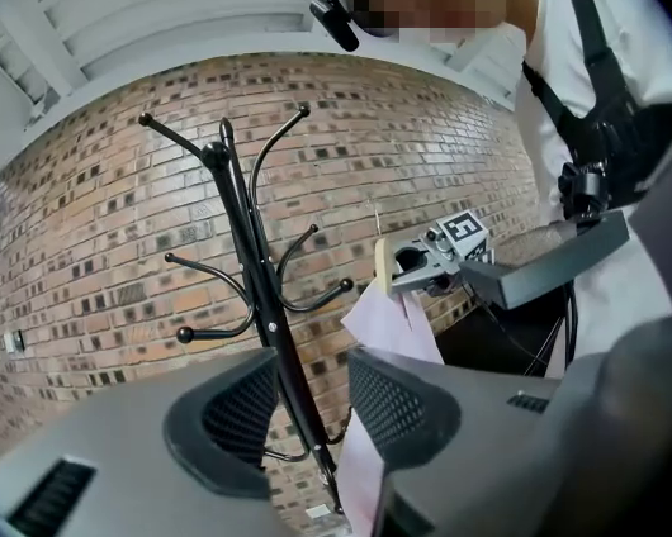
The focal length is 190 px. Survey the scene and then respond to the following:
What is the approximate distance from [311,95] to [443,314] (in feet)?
3.819

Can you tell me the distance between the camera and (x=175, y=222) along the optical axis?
46.2 cm

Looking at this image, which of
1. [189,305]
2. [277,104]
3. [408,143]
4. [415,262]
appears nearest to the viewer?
[415,262]

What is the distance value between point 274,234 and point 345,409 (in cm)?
64.9

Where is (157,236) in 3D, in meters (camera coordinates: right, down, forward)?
(-0.538, -0.088, 0.438)

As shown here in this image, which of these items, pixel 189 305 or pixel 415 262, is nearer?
pixel 415 262

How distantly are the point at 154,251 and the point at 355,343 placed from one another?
0.715m

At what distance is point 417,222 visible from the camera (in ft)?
2.608

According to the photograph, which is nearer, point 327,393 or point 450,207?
point 327,393

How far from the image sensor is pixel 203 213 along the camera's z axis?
49.7cm

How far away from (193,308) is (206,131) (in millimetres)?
635

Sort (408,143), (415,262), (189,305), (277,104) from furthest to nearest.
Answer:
(408,143), (277,104), (189,305), (415,262)

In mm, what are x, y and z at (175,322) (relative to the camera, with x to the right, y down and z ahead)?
(-451, 166, 438)

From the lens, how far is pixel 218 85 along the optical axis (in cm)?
53.2

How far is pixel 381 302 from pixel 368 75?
1.338 meters

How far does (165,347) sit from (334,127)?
3.315ft

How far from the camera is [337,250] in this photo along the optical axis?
0.647m

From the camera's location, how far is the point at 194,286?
46.4 centimetres

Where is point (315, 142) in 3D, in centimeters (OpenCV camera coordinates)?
(-7.4, -49.2, 65.5)

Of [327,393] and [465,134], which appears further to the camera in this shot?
[465,134]

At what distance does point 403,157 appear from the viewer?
0.814 m

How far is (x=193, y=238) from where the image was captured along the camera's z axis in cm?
48.0

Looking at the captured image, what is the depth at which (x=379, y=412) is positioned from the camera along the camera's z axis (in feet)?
0.280
